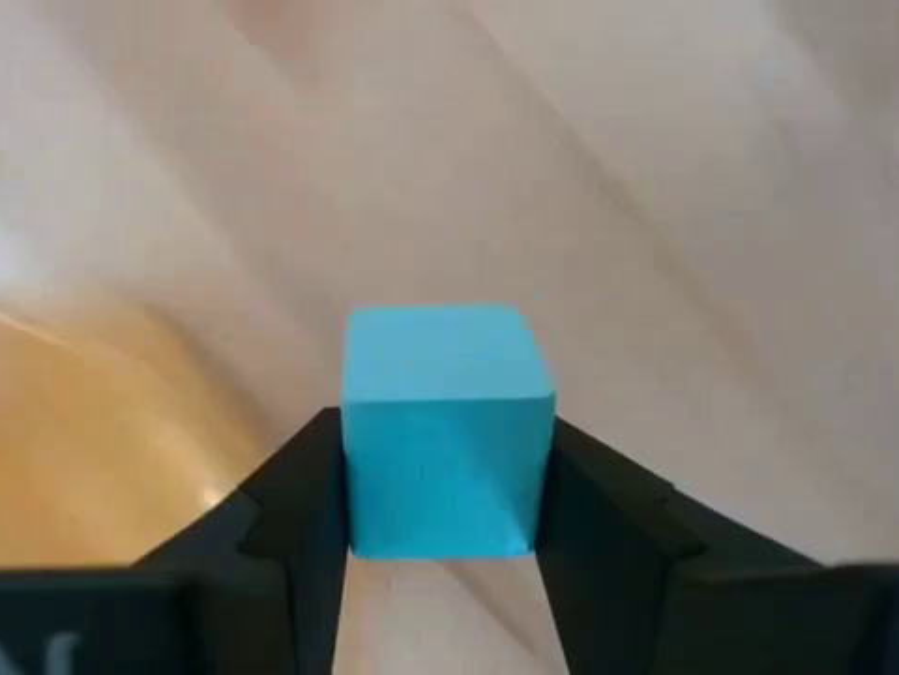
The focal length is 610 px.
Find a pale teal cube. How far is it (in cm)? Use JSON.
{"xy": [448, 432], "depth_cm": 8.2}
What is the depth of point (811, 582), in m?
0.041
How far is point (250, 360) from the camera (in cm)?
18.5
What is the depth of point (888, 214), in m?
0.132
